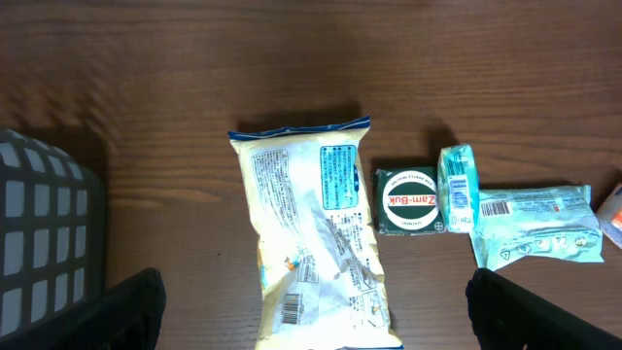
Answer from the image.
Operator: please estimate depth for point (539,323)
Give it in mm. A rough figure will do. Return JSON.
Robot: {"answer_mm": 64}
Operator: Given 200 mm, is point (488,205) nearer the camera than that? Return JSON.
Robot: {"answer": false}
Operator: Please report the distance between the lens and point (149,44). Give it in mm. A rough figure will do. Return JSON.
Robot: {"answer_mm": 342}
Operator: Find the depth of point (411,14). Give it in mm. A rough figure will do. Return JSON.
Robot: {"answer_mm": 345}
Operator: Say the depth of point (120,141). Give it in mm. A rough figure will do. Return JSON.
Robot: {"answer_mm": 331}
